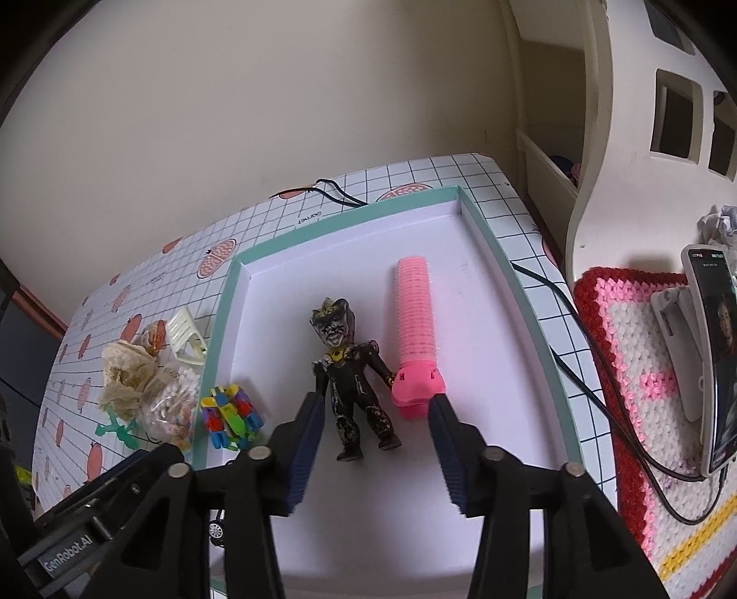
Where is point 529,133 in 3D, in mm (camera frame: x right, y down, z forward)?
(237, -291, 308)

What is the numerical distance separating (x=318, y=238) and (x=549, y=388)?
22.4cm

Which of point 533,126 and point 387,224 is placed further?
point 533,126

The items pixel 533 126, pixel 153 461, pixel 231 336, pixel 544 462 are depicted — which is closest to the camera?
pixel 153 461

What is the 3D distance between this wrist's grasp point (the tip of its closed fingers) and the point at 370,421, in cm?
2.5

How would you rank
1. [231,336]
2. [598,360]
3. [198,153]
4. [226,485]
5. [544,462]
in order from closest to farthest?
[226,485] → [544,462] → [598,360] → [231,336] → [198,153]

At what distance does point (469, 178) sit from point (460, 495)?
31.3 cm

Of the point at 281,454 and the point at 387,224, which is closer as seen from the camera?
the point at 281,454

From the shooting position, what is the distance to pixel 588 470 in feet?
0.37

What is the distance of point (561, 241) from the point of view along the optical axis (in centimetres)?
29.3

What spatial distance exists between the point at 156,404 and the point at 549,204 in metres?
0.48

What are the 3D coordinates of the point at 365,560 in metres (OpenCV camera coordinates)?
(-0.005, 0.132, 0.119)

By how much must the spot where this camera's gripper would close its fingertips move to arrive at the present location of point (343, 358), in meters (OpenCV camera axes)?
(-0.018, -0.018, 0.029)

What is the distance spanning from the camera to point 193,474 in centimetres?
6.2

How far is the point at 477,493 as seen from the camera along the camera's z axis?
6.6 cm

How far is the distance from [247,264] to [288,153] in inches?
9.73

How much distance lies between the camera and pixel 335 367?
15.6 cm

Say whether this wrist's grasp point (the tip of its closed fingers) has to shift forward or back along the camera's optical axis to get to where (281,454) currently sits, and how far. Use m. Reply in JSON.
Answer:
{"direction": "back", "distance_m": 0.052}

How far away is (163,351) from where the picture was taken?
26.7 centimetres

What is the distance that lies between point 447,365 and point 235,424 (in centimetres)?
13.8

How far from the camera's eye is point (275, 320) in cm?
23.1

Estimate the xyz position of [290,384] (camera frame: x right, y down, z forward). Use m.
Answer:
(-0.059, 0.042, 0.193)

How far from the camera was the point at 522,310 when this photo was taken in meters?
0.15

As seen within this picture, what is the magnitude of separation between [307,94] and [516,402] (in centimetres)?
44.7

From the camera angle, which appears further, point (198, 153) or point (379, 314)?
point (198, 153)

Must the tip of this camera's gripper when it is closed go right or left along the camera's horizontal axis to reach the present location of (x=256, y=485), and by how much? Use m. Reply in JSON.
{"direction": "left", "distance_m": 0.032}

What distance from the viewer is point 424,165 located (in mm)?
315
